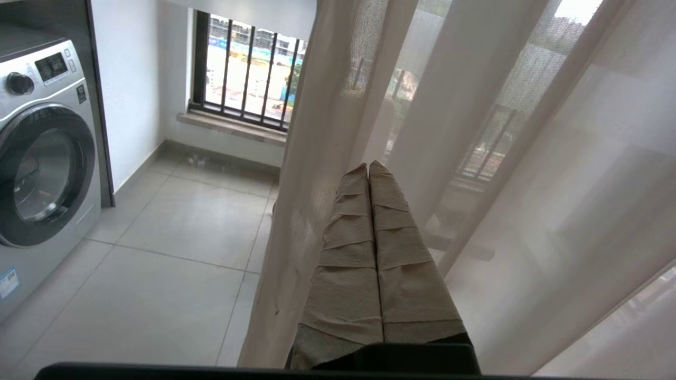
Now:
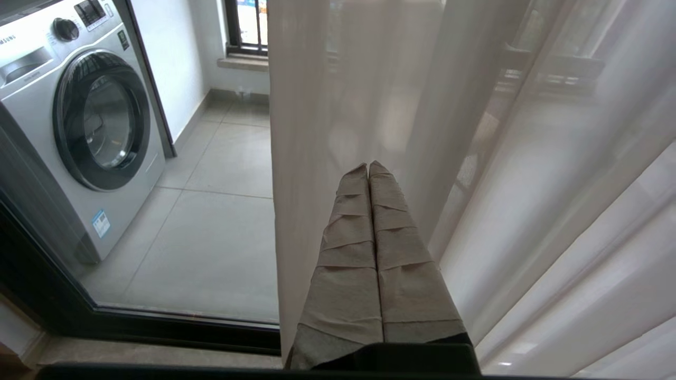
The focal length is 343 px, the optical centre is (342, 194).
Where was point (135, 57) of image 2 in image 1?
[90, 110]
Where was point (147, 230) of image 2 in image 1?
[64, 289]
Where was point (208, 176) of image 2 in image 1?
[146, 232]
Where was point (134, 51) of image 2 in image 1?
[91, 104]
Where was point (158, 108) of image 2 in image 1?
[104, 158]
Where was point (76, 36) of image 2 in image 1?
[30, 90]
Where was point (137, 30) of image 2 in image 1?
[97, 81]
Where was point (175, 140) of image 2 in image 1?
[117, 190]
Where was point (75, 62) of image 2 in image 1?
[23, 115]
